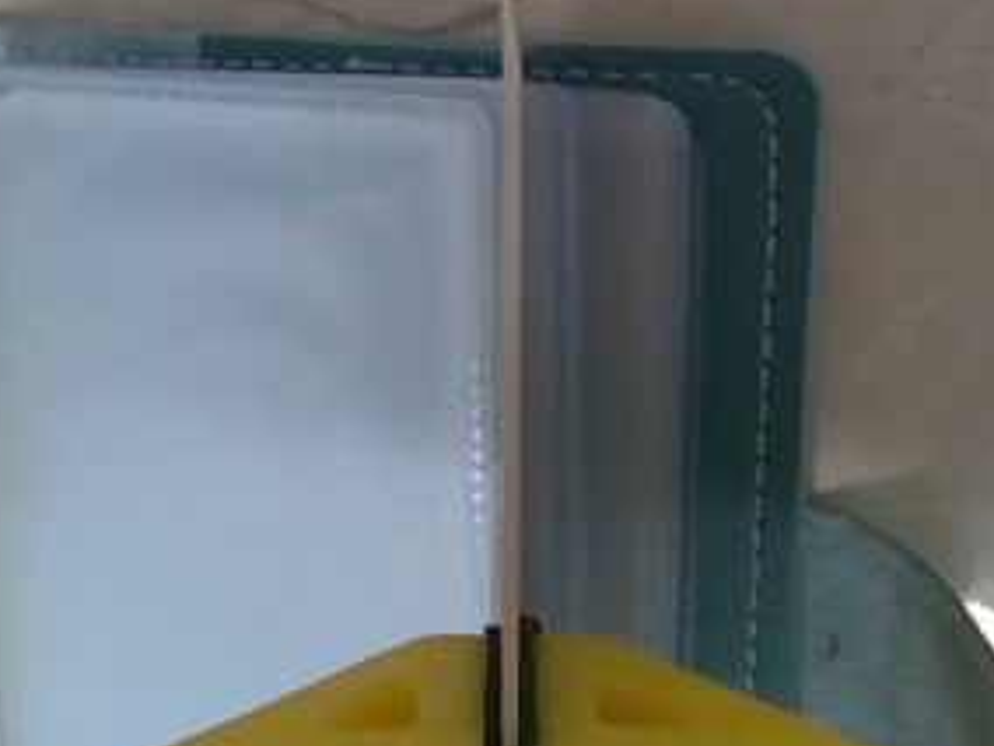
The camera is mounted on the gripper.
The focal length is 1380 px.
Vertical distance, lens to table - 12.3 centimetres
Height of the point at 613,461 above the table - 0.0 centimetres
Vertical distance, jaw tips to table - 4.2 centimetres
